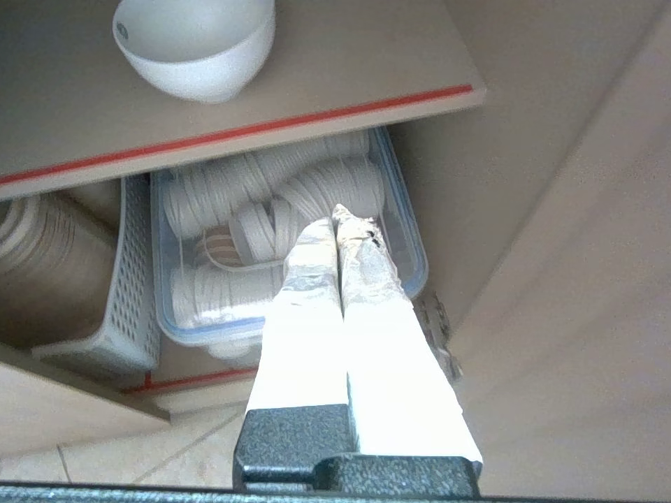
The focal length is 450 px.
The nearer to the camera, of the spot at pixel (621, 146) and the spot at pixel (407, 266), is the spot at pixel (621, 146).
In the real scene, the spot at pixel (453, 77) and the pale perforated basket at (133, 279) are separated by 46.4 cm, point to point.
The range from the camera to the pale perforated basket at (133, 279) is 58.3 cm.
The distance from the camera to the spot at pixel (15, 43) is 39.0 cm.
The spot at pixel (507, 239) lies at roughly 33.2 cm from the camera.
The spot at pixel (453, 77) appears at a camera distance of 33.9 cm.
